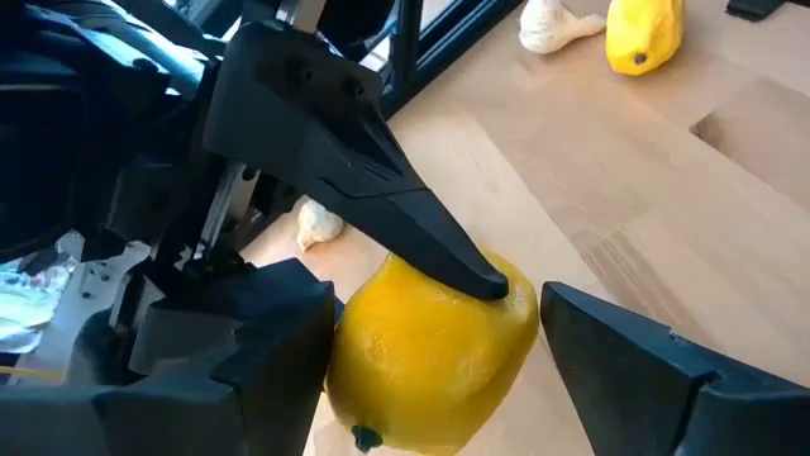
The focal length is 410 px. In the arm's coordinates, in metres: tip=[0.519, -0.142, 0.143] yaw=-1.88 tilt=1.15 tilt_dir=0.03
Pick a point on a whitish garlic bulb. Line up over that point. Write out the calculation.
Whitish garlic bulb: pixel (319, 222)
Where the gripper would land: (446, 303)
Offset right in the picture ≈ -0.200 m
Offset up in the picture ≈ 0.207 m
Picture right, in the arm's axes = (cos(yaw), sin(yaw)) = (cos(-1.88), sin(-1.88)) = (-0.304, -0.953)
Picture up, in the arm's axes = (-sin(yaw), cos(yaw)) = (0.953, -0.304)
Move = offset right * picture right + offset up * picture up = -0.200 * (-0.304, -0.953) + 0.207 * (0.953, -0.304) = (0.258, 0.128) m
New position = tip + move = (0.519, -0.142) + (0.258, 0.128) = (0.777, -0.014) m
Distance to move = sqrt(0.258^2 + 0.128^2) = 0.288 m
Lined up before moving (within 0.02 m)? 0.288 >= 0.02, so no
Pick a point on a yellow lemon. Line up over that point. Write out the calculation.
Yellow lemon: pixel (432, 343)
Where the gripper would land: (446, 303)
Offset right in the picture ≈ 0.005 m, after correcting for the viewing angle (in raw pixels, the point is left of the landing spot)
Offset up in the picture ≈ -0.017 m
Picture right, in the arm's axes = (cos(yaw), sin(yaw)) = (cos(-1.88), sin(-1.88)) = (-0.304, -0.953)
Picture up, in the arm's axes = (-sin(yaw), cos(yaw)) = (0.953, -0.304)
Move = offset right * picture right + offset up * picture up = 0.005 * (-0.304, -0.953) + (-0.017) * (0.953, -0.304) = (-0.018, 0.000) m
New position = tip + move = (0.519, -0.142) + (-0.018, 0.000) = (0.501, -0.142) m
Distance to move = sqrt((-0.018)^2 + 0.000^2) = 0.018 m
Lined up before moving (within 0.02 m)? 0.018 < 0.02, so yes
